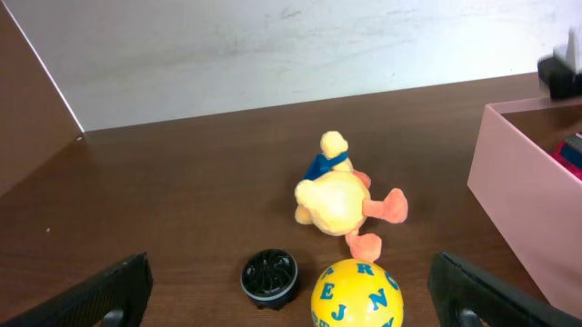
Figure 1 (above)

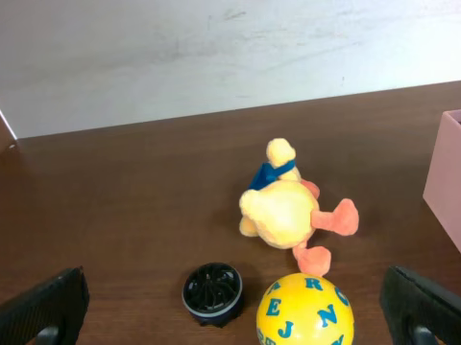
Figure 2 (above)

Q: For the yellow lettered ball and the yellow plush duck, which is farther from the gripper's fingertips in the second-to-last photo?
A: the yellow plush duck
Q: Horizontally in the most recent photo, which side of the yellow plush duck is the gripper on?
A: left
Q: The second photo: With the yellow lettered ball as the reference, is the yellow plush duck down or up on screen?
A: up
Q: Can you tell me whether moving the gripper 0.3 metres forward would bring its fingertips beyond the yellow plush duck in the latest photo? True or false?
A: true
